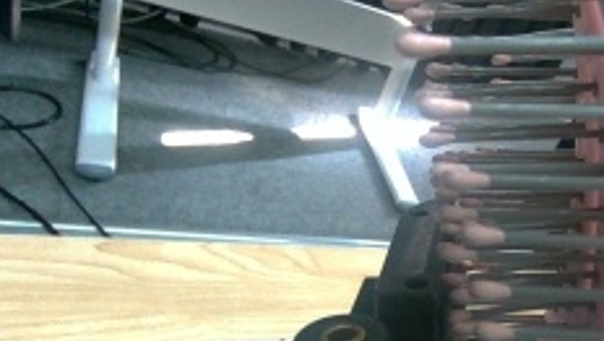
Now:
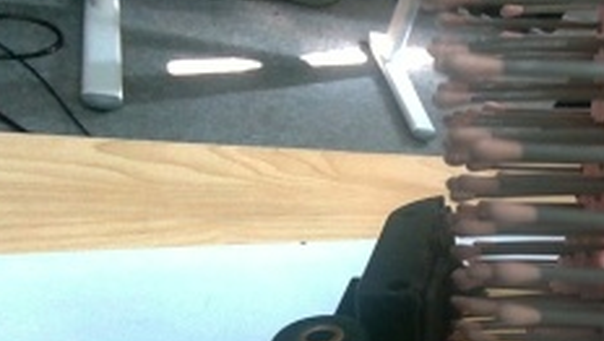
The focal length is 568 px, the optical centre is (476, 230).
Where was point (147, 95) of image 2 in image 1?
[139, 164]
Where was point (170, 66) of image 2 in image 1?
[164, 137]
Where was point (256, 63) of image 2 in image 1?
[248, 136]
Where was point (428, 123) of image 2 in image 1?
[412, 196]
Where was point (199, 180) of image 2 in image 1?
[189, 277]
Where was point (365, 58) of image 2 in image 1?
[354, 132]
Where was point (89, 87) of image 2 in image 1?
[83, 157]
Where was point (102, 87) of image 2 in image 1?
[96, 157]
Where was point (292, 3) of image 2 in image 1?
[286, 79]
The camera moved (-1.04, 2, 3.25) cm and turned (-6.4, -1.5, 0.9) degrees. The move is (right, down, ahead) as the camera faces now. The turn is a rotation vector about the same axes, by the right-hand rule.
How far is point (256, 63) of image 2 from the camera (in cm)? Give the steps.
In image 1: (248, 136)
Lens distortion: small
Without the rotation = (248, 136) rotated by (6.4, 1.5, -0.9) degrees = (258, 74)
Shift in y = 74 - 63 = 11 px
Pixels from centre = 74 - 230 = -156 px
Depth = (focal length × move down - pixels from centre × move ahead) / shift = (568 × 2 - (-156) × 3.25) / 11 = (1136 - (-507)) / 11 = 1643 / 11 = 149.4 cm
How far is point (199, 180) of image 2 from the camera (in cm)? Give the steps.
In image 1: (189, 277)
Lens distortion: small
Without the rotation = (189, 277) rotated by (6.4, 1.5, -0.9) degrees = (209, 218)
Shift in y = 218 - 180 = 38 px
Pixels from centre = 218 - 230 = -12 px
Depth = (focal length × move down - pixels from centre × move ahead) / shift = (568 × 2 - (-12) × 3.25) / 38 = (1136 - (-39)) / 38 = 1175 / 38 = 30.9 cm
